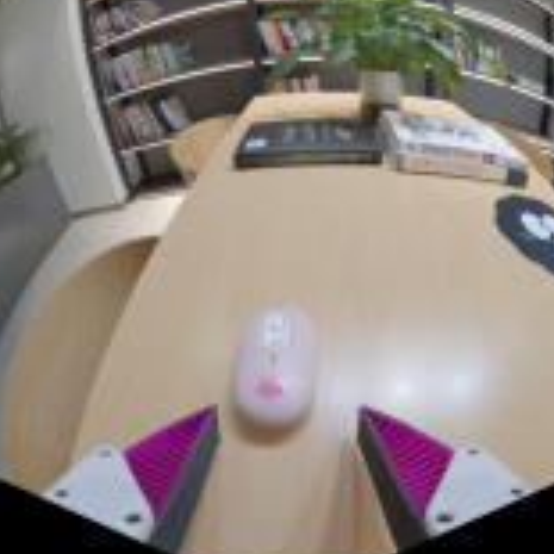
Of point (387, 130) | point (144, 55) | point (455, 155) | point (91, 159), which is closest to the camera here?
point (455, 155)

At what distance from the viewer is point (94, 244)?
74.57 inches

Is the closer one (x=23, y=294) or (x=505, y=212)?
(x=505, y=212)

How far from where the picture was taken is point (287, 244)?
1.157 ft

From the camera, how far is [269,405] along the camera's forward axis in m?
0.187

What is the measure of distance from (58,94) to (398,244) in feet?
7.684

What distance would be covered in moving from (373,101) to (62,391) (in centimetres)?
79.3

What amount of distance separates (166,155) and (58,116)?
39.29 inches

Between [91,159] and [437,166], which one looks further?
[91,159]

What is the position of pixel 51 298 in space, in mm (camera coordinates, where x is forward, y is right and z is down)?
(366, -327, 28)

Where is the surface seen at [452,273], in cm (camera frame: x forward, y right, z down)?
(29.5, 18.5, -0.5)

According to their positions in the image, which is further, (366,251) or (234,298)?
(366,251)

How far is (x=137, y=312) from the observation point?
306 mm

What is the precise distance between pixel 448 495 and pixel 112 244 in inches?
83.60

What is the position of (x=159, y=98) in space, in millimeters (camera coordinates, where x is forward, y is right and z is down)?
(1870, -853, -1296)

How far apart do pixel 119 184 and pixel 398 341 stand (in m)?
2.355

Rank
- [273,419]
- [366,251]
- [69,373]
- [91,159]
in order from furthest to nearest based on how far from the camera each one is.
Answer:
1. [91,159]
2. [69,373]
3. [366,251]
4. [273,419]

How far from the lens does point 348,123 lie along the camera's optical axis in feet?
1.848

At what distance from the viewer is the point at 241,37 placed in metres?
1.590

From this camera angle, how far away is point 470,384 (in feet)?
0.682

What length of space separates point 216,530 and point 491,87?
8.703 feet

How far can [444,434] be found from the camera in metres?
0.183

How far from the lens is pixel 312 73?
1.695 meters
